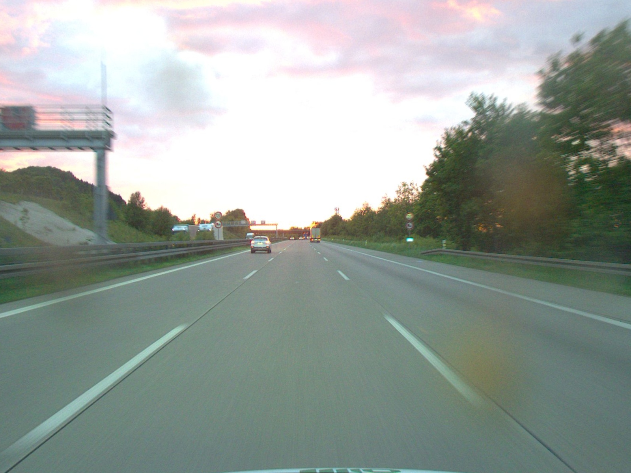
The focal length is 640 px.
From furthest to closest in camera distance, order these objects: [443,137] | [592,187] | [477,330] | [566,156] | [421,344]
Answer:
[443,137], [592,187], [566,156], [477,330], [421,344]

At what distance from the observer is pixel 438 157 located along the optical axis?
54546 millimetres

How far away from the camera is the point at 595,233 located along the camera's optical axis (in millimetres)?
26272

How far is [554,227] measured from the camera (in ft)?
121

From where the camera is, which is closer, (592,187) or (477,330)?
(477,330)

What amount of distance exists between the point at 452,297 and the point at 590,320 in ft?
16.2

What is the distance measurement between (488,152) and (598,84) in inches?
825

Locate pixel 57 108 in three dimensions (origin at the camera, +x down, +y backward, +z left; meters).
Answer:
(-5.28, -27.55, 11.16)

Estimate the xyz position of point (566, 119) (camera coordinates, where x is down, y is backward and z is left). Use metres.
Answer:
(-4.67, -26.65, -10.52)

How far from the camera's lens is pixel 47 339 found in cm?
950

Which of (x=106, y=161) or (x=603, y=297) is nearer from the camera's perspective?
(x=603, y=297)

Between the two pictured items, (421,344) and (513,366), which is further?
(421,344)

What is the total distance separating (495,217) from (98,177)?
30484 mm

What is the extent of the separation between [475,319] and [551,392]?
228 inches

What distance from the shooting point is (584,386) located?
666cm

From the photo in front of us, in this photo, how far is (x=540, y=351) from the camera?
28.6 feet

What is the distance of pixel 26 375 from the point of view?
7.15 metres

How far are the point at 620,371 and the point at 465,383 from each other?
2109 millimetres

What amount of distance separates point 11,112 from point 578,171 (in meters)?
27.8

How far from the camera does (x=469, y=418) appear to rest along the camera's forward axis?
17.9 ft

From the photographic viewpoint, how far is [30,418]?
5.44 m

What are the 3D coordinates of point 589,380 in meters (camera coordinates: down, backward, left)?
(1.49, -6.95, -3.00)

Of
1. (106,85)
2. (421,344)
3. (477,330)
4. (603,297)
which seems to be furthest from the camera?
(106,85)
